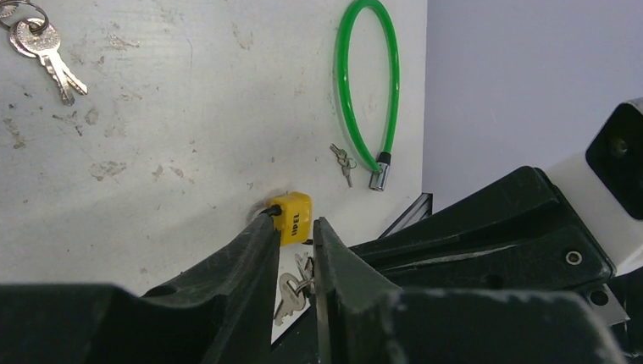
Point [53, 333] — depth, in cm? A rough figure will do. 3
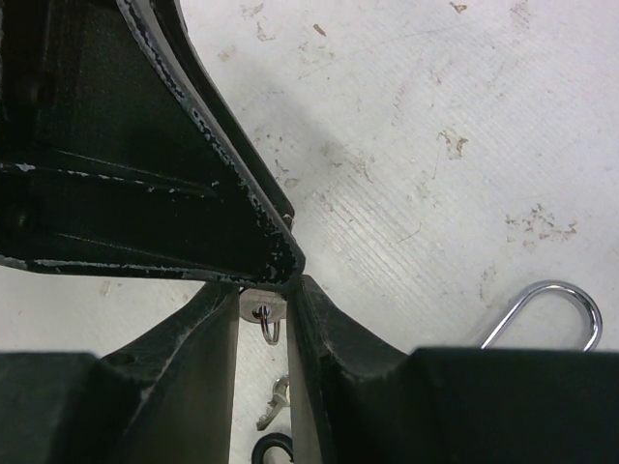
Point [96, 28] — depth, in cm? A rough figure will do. 9
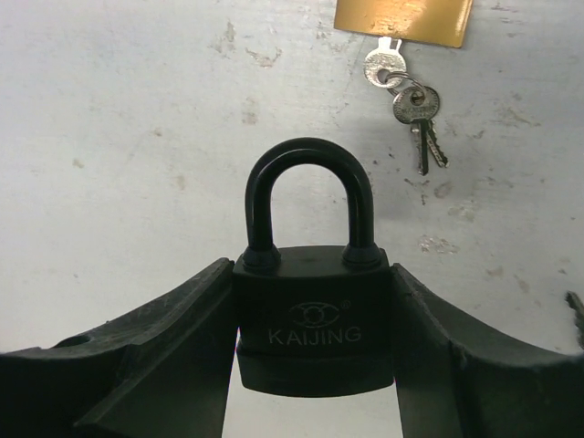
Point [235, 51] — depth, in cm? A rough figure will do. 21
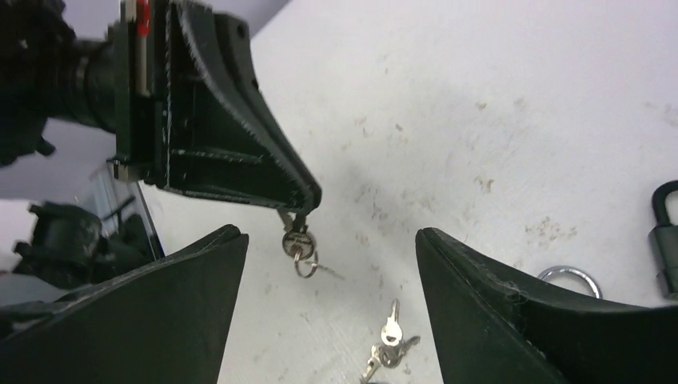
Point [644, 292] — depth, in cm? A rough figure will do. 25
